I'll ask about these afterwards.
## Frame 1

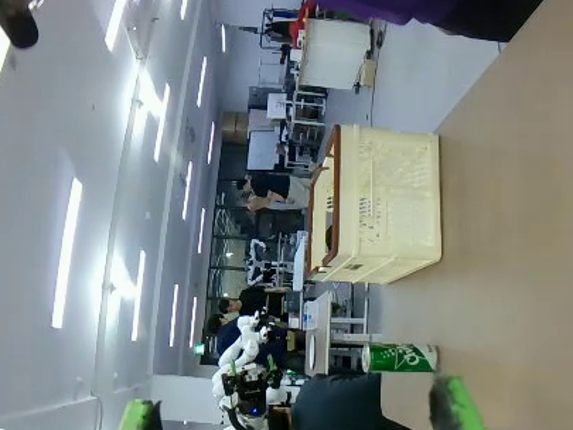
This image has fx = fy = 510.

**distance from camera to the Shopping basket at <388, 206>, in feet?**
approx. 3.0ft

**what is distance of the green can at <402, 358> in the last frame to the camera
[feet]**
approx. 3.0ft

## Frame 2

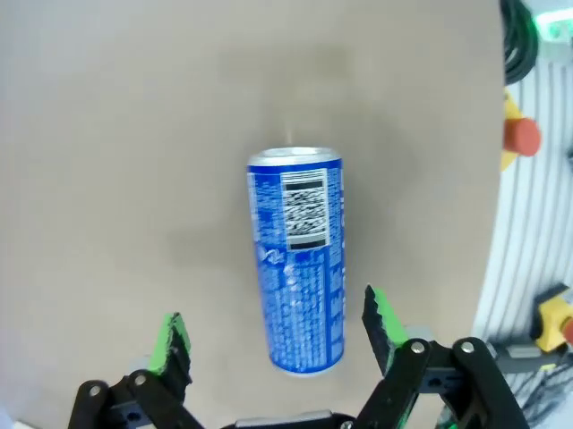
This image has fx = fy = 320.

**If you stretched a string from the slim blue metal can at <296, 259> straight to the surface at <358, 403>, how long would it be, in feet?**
approx. 0.6ft

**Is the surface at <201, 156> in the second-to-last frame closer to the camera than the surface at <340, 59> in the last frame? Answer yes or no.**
no

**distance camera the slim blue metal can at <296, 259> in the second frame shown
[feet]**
approx. 0.5ft

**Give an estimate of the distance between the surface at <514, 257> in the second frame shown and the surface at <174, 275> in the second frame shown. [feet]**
approx. 1.4ft

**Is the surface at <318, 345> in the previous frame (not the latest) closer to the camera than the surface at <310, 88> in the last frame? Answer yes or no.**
no

